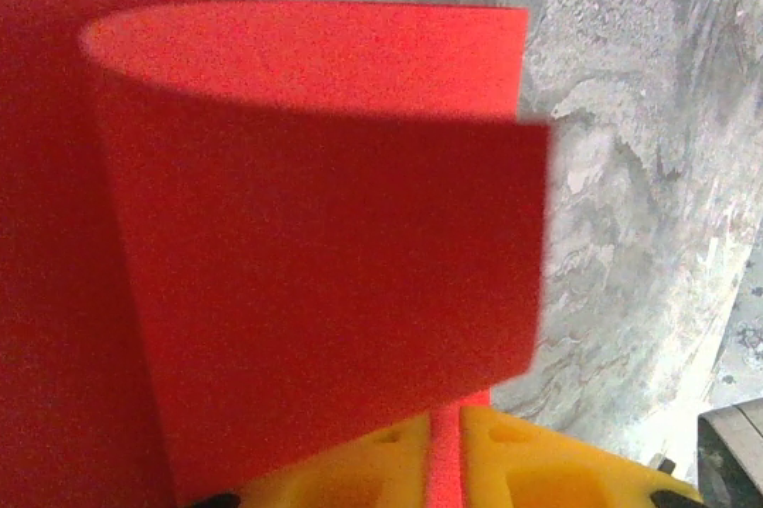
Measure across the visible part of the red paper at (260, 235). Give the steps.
Real size ≈ 5.1 cm
Endpoints: (260, 2), (260, 473)
Size in the image = 473 - 2 = 471 px
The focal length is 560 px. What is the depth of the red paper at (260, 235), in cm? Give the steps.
Distance = focal length · real size / size in the image = 560 · 5.1 / 471 = 6.1 cm
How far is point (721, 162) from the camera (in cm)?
26.4
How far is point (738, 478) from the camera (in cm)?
13.8
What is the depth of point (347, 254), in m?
0.064
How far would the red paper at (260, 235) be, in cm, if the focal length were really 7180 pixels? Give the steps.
Distance = focal length · real size / size in the image = 7180 · 5.1 / 471 = 77.7 cm
